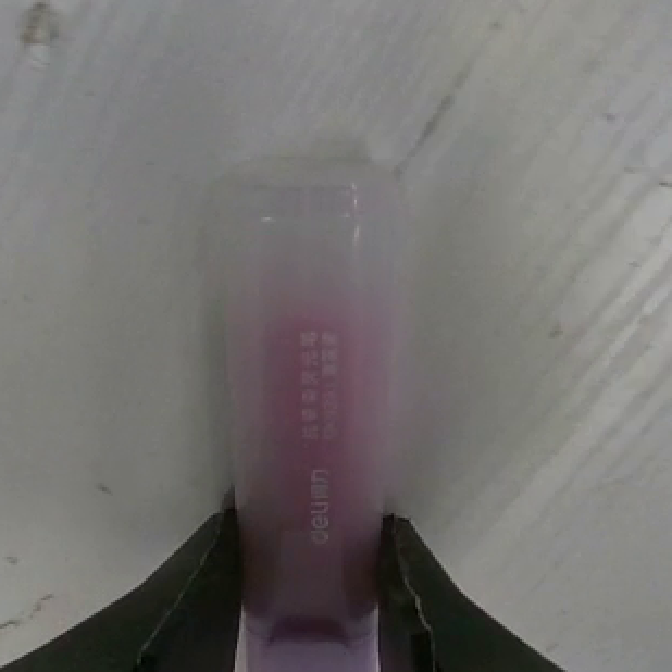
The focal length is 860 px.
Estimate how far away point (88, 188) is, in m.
0.118
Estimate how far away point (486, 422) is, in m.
0.137
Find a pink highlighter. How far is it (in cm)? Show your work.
Pixel: (307, 492)
Edges: (233, 475), (386, 475)
Size in the image = 386 - 233 = 153 px
Physical size ≈ 2.4 cm
Distance from the camera = focal length * physical size / size in the image = 860 * 2.4 / 153 = 13.5 cm
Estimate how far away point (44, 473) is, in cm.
14.3
